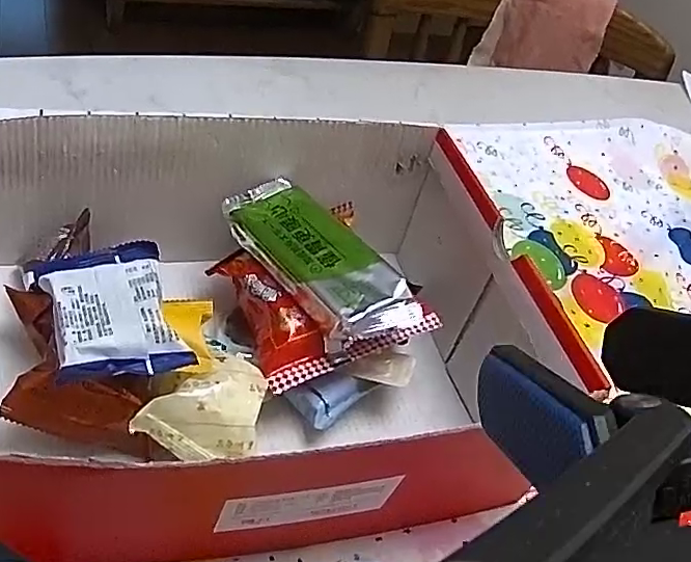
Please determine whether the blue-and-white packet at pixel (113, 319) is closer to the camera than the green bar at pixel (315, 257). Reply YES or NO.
YES

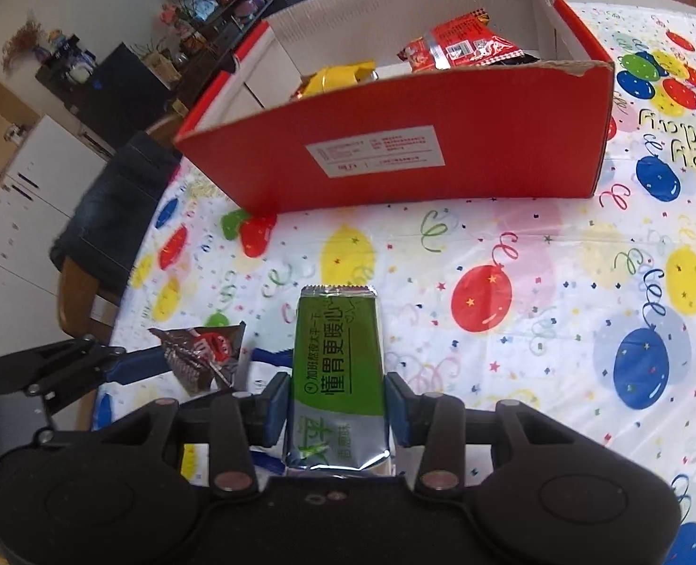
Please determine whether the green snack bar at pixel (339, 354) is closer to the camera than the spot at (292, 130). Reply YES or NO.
YES

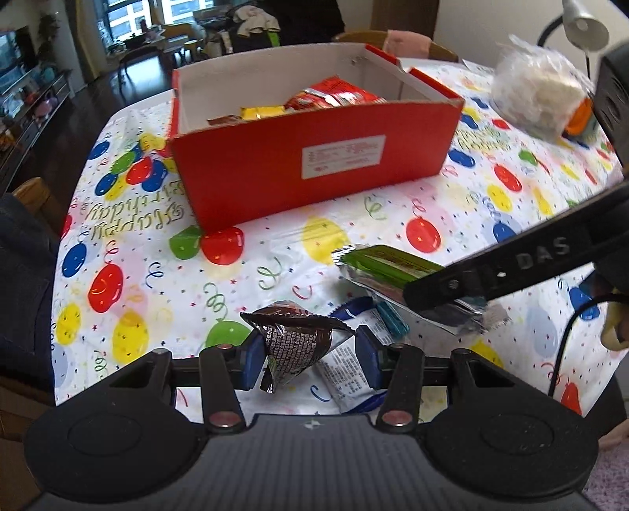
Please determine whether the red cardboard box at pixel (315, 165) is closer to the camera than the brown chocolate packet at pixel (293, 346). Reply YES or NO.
NO

